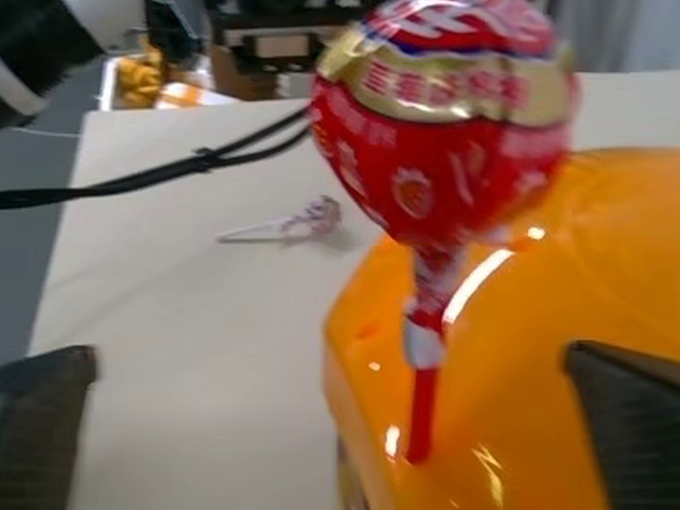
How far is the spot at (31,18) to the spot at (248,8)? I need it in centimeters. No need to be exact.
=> approx 12 centimeters
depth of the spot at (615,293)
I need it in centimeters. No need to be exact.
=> Around 15 centimeters.
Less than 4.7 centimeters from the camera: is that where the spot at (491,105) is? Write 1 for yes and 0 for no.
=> 0
